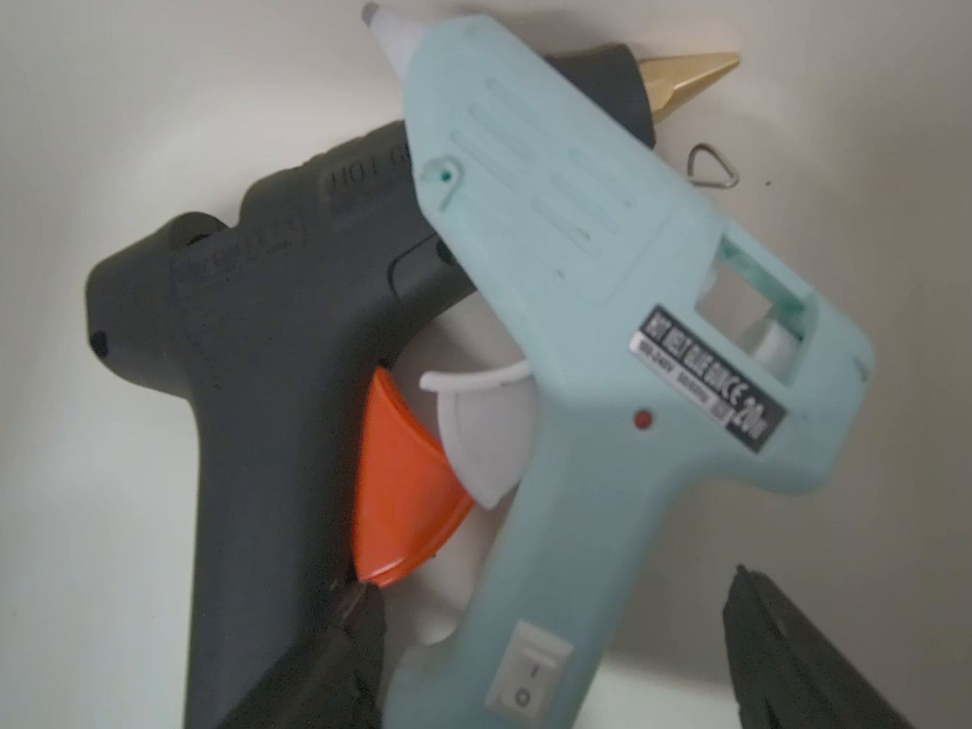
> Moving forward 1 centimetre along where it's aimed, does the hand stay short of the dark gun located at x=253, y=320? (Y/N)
Y
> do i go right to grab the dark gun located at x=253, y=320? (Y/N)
N
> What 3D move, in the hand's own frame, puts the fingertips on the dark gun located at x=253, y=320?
left by 2.3 inches, up by 1.5 inches and forward by 1.2 inches
